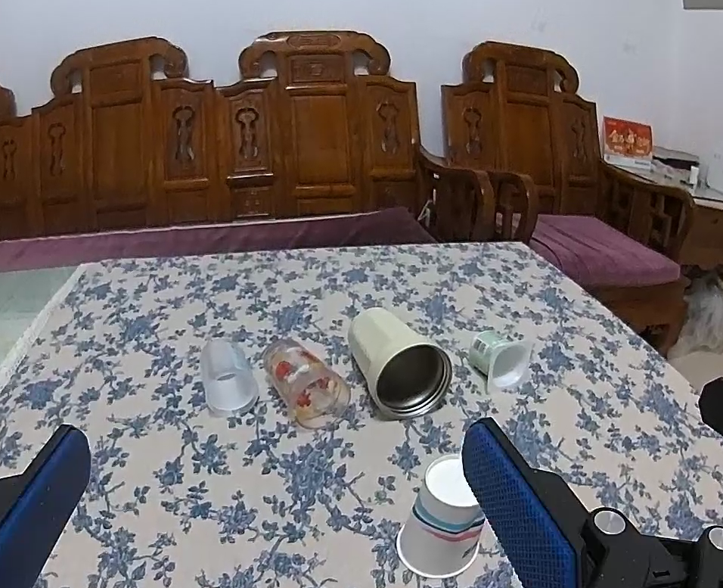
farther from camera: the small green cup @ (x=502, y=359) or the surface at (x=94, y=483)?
The small green cup @ (x=502, y=359) is the farther one.

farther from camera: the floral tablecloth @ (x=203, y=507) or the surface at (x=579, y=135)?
The surface at (x=579, y=135) is the farther one.

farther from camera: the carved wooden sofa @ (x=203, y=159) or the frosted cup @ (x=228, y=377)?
The carved wooden sofa is the farther one.

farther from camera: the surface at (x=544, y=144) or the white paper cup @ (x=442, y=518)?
The surface at (x=544, y=144) is the farther one.

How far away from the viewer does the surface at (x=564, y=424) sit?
About 49.5 cm.

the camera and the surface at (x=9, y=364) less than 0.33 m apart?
No

